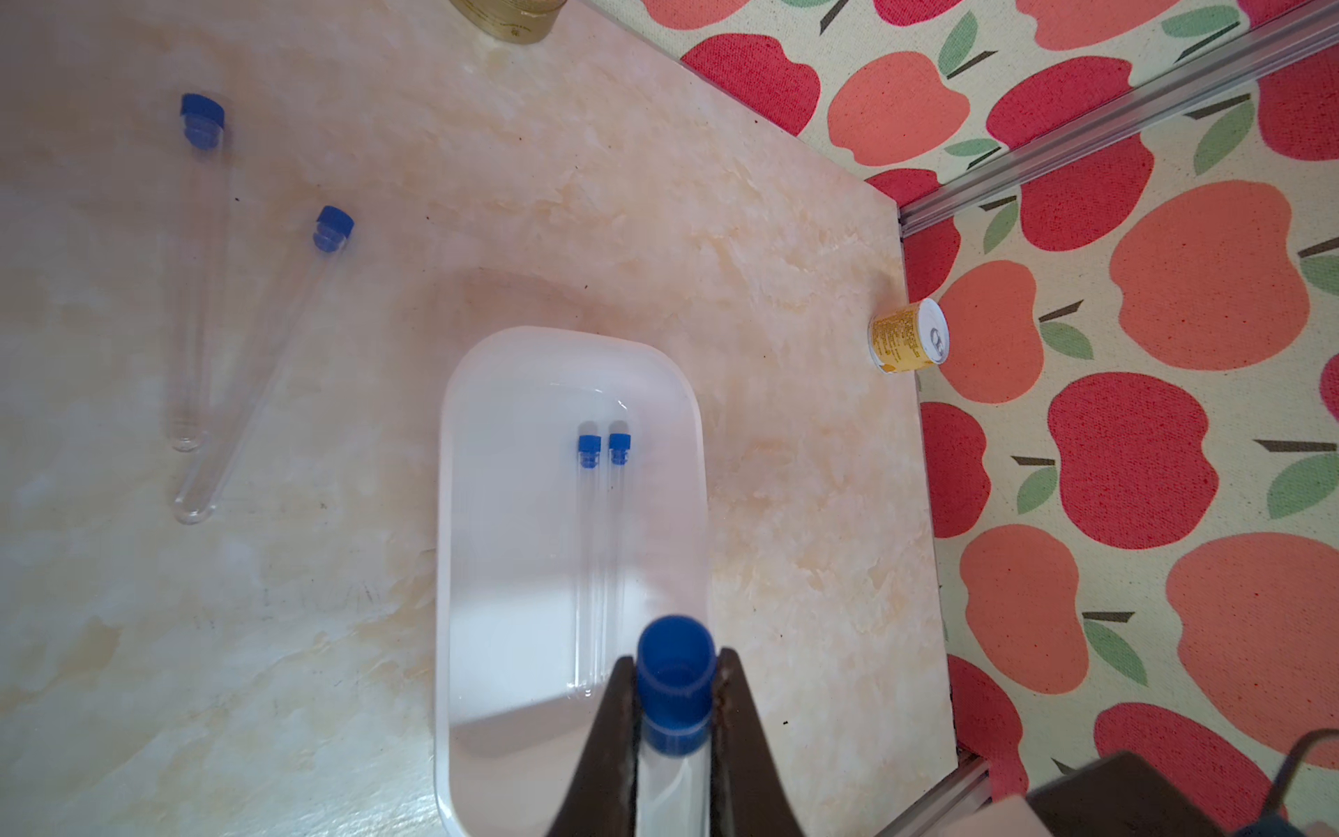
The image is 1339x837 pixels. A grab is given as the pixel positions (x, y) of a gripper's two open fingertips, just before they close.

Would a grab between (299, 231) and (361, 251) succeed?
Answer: Yes

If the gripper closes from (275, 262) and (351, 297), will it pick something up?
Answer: No

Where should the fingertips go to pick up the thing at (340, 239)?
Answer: [[290, 225], [374, 244]]

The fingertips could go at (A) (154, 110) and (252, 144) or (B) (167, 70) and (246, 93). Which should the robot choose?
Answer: A

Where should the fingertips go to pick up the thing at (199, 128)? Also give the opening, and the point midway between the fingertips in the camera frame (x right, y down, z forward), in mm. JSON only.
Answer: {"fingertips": [[153, 112], [255, 142]], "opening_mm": 37, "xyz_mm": [-228, -132, 234]}

